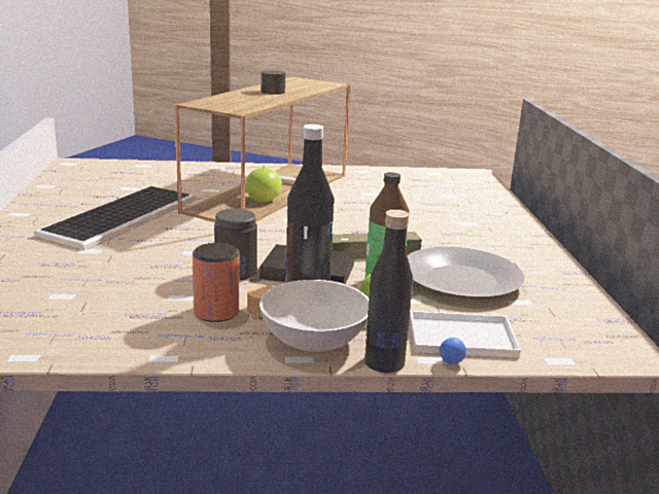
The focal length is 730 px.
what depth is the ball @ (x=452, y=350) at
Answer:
1.046 meters
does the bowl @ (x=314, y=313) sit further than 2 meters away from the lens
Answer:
no
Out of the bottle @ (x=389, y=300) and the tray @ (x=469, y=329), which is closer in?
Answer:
the bottle
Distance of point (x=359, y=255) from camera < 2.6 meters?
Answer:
yes
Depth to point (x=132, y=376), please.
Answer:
1.007 meters
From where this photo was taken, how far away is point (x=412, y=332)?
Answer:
1.147 meters
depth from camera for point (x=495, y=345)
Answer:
1.120 meters
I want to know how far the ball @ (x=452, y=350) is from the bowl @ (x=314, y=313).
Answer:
0.238 meters
